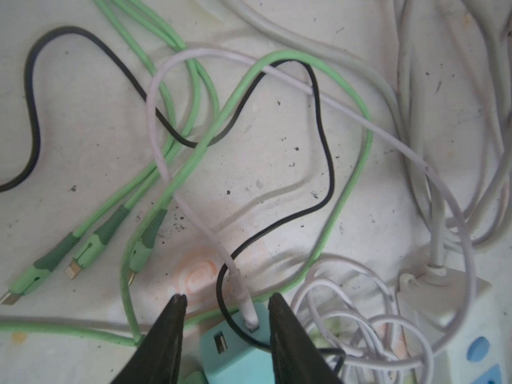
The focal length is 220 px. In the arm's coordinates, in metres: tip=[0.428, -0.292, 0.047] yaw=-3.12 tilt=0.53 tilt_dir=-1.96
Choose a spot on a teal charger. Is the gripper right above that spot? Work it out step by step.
Teal charger: pixel (236, 363)
Going straight down, the gripper lands at: (217, 289)
Offset right in the picture: about 0.006 m
Offset up in the picture: about -0.027 m
Picture right, in the arm's axes = (cos(yaw), sin(yaw)) = (cos(-3.12), sin(-3.12)) = (-1.000, -0.022)
Picture up, in the arm's axes = (-sin(yaw), cos(yaw)) = (0.022, -1.000)
Move = offset right * picture right + offset up * picture up = 0.006 * (-1.000, -0.022) + (-0.027) * (0.022, -1.000) = (-0.007, 0.027) m
Goal = tip + move = (0.428, -0.292) + (-0.007, 0.027) = (0.421, -0.265) m
Length of the move = sqrt((-0.007)^2 + 0.027^2) = 0.028 m
Lined up (within 0.02 m)? 0.028 >= 0.02, so no
